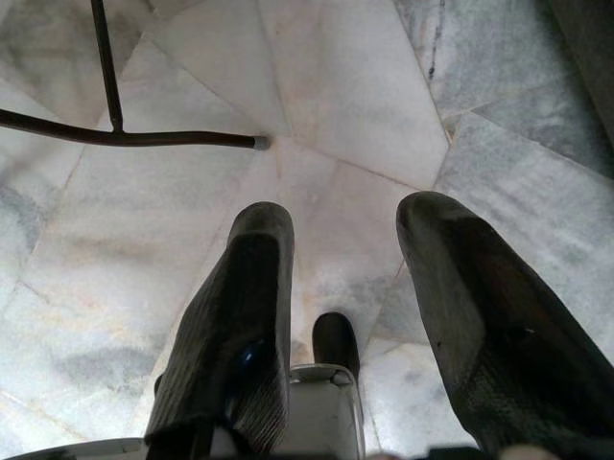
Prompt: Please give distance of the surface at (177, 252) from the surface at (154, 224). (in millimeters)
Response: 70mm

Prompt: How much distance separates the camera from the surface at (268, 34)? (in millimeters)
Response: 751mm

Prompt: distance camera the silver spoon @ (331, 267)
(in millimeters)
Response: This image doesn't seem to have a silver spoon in it.

Prompt: Can the camera see the pale tiled floor right now? (Y/N)
Response: Y

